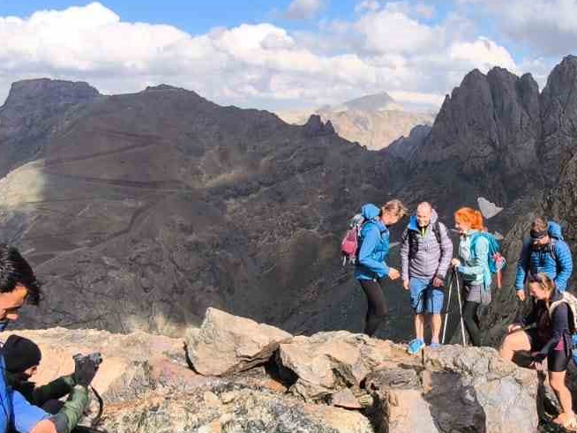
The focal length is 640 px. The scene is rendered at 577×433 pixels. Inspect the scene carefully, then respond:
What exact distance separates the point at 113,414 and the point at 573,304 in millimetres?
6271

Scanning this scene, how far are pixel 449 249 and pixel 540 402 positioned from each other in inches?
108

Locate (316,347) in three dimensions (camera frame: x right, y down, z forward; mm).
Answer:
(458, 1935, 9270)

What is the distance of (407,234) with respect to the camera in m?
9.98

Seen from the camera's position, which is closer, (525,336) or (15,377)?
(15,377)

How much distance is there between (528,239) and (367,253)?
2.52 metres

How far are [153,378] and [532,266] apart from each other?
5.69 meters

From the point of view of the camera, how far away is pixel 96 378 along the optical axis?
8.77m

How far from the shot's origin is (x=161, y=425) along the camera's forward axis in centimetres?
789

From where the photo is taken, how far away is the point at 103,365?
29.6ft

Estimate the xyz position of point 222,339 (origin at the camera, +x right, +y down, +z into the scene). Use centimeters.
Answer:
(-92, 188, 976)

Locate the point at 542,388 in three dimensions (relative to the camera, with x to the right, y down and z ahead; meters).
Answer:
(3.55, 2.40, 8.36)

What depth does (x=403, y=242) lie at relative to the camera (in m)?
9.97

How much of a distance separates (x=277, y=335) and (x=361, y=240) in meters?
2.00

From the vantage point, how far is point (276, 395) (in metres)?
8.57

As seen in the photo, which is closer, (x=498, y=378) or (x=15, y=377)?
(x=15, y=377)

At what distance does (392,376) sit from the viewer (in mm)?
8231

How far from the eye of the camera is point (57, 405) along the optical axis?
5843mm

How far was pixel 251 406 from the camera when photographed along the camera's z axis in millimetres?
8173

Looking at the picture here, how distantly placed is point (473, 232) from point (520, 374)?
8.02 feet
